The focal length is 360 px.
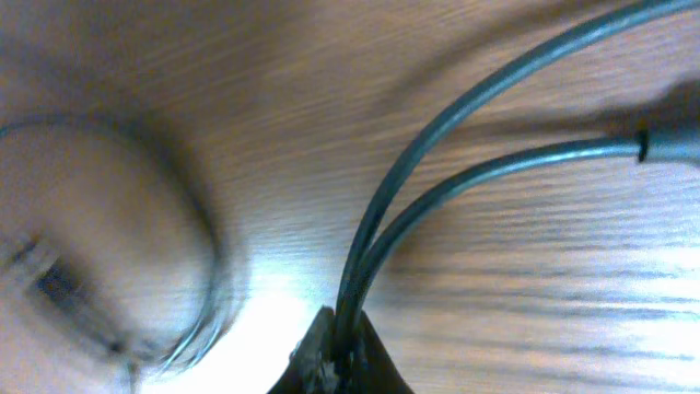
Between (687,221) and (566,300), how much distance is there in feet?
0.094

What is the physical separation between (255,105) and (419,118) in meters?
0.046

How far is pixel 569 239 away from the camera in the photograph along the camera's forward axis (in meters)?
0.079

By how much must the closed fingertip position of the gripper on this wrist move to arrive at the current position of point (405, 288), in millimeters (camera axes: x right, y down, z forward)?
(16, -9, 3)

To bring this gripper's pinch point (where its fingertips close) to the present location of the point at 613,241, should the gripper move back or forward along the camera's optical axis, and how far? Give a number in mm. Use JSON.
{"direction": "back", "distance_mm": 19}

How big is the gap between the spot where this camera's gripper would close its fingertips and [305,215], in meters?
0.033

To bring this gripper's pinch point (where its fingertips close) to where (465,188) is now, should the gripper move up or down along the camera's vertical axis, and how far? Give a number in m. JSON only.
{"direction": "up", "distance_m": 0.036}

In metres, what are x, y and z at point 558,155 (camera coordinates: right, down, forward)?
(0.043, -0.008, 0.072)

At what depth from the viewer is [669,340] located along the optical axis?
0.078m

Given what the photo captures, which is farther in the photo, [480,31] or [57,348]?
[57,348]

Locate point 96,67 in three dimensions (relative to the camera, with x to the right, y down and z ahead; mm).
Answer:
(-83, -43, 117)

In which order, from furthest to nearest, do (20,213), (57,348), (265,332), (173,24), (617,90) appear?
1. (57,348)
2. (20,213)
3. (265,332)
4. (173,24)
5. (617,90)

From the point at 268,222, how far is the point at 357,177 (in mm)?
33

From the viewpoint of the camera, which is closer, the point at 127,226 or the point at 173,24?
the point at 173,24

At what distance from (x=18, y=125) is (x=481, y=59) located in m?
0.175

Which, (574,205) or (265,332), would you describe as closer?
(574,205)

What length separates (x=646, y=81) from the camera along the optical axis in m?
0.067

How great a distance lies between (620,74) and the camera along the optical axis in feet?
0.222

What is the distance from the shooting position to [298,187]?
0.102m

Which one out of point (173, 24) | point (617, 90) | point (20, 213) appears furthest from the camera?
point (20, 213)

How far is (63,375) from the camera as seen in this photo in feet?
0.626

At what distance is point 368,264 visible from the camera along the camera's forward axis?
0.089 meters

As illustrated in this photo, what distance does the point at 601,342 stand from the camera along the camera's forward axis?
0.083m

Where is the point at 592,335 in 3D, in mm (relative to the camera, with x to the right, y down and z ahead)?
(58, 33, 83)

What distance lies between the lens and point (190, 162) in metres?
0.114

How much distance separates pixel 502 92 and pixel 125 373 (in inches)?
7.77
